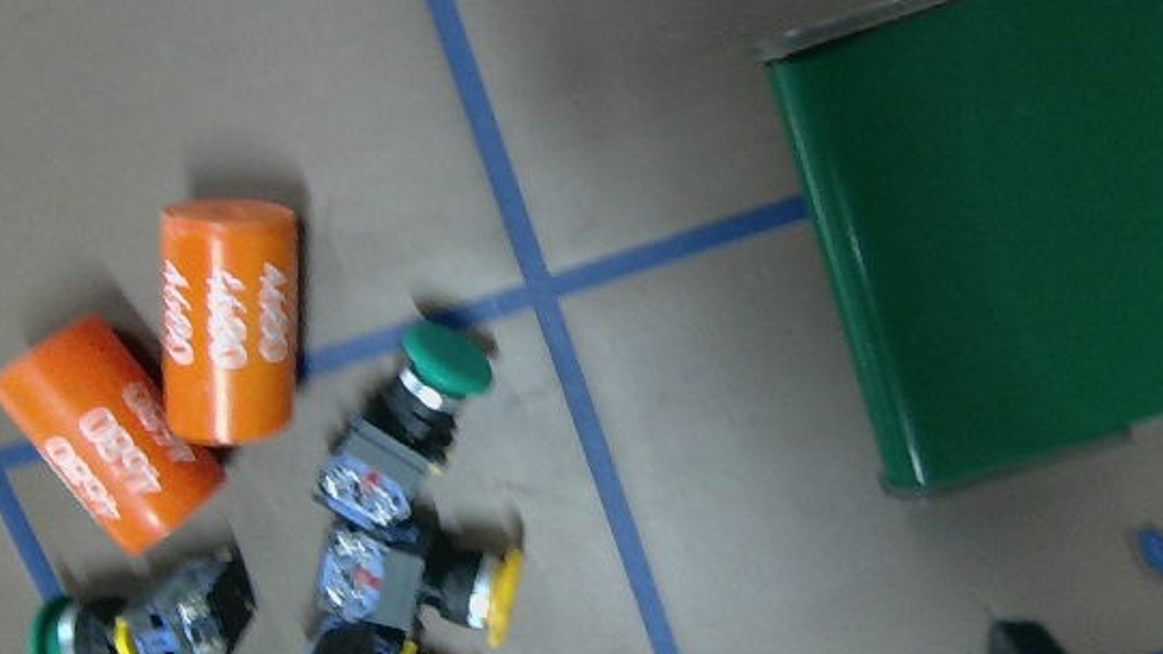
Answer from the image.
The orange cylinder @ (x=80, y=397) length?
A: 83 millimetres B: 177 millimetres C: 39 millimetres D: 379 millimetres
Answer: A
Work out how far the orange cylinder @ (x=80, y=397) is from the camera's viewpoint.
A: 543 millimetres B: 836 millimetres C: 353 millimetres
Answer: C
